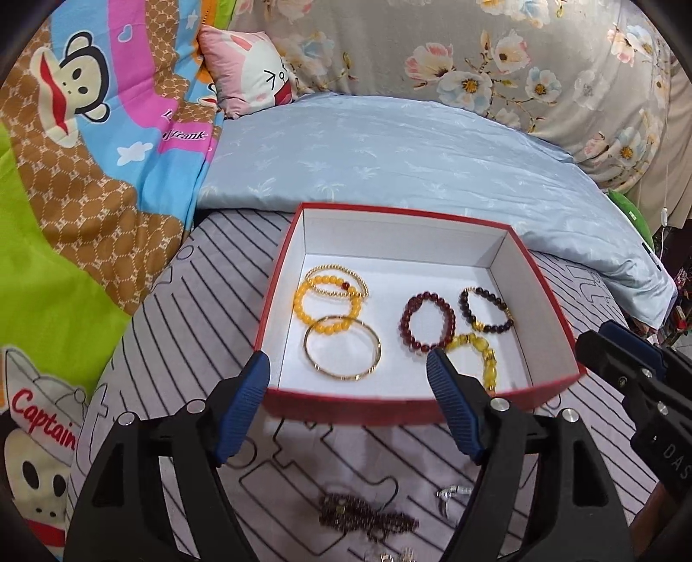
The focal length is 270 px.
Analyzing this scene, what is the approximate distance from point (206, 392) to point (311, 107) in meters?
0.83

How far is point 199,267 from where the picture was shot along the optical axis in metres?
0.26

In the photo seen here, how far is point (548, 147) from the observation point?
772 mm

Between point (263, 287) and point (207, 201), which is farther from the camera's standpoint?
point (207, 201)

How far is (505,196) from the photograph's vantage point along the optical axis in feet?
1.22

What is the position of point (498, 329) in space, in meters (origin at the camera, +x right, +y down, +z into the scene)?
(0.148, 0.047, 0.226)

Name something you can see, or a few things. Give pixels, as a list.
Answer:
- dark beaded strand (367,515)

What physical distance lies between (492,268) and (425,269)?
88mm

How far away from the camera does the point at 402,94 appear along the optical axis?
0.83m

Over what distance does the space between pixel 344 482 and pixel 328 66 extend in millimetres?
1122

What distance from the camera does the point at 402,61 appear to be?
708 millimetres

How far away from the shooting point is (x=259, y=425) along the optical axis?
161 mm

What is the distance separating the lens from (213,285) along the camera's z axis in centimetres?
24.6

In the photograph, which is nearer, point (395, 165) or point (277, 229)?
point (277, 229)

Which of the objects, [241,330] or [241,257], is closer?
[241,330]

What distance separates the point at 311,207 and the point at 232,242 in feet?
0.38

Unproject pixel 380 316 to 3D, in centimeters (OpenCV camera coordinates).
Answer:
(3.0, 3.2, 23.5)

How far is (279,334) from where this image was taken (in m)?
0.19
